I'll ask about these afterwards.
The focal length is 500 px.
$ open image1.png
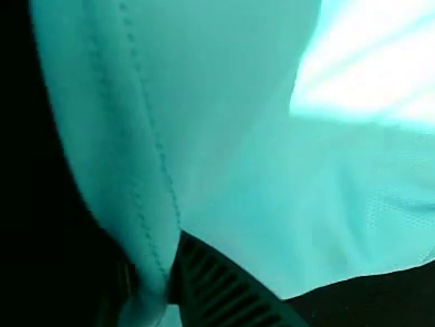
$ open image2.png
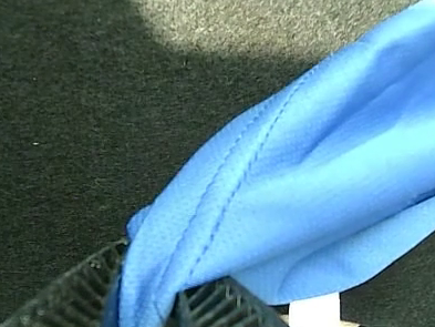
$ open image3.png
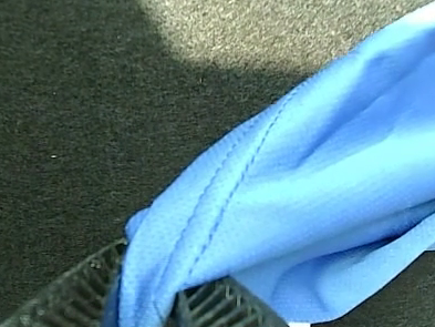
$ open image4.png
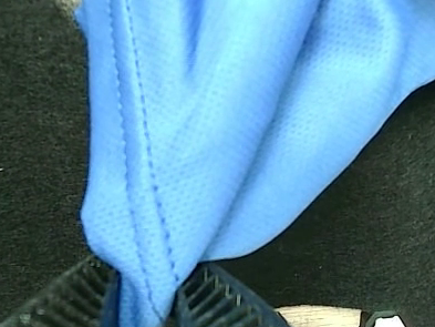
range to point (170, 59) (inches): 5
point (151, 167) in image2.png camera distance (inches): 8
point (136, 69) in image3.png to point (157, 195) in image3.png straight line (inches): 2
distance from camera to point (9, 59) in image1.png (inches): 4
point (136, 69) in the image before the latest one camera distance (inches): 7
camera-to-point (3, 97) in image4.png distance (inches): 7
